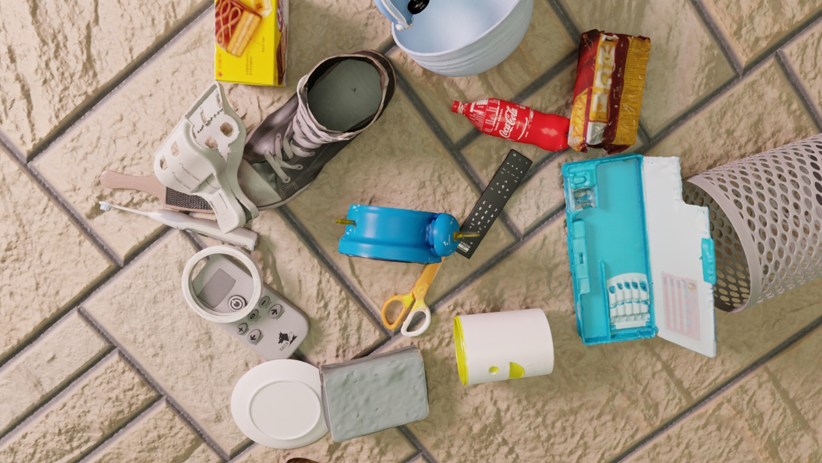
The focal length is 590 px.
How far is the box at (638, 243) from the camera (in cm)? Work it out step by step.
Edge pixels: (638, 154), (638, 339)
True size across the view ≈ 21.6 cm
Size in the image = 339 - 154 = 185 px
Depth = focal length × true size / size in the image = 590 × 21.6 / 185 = 68.9 cm
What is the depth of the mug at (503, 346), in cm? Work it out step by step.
Edge pixels: (455, 349), (552, 339)
True size across the view ≈ 11.9 cm
Size in the image = √((552 - 455)² + (349 - 339)²) = 98 px
Depth = focal length × true size / size in the image = 590 × 11.9 / 98 = 71.6 cm
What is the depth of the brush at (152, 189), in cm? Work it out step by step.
Edge pixels: (100, 173), (212, 208)
True size across the view ≈ 13.6 cm
Size in the image = √((212 - 100)² + (208 - 173)²) = 117 px
Depth = focal length × true size / size in the image = 590 × 13.6 / 117 = 68.6 cm
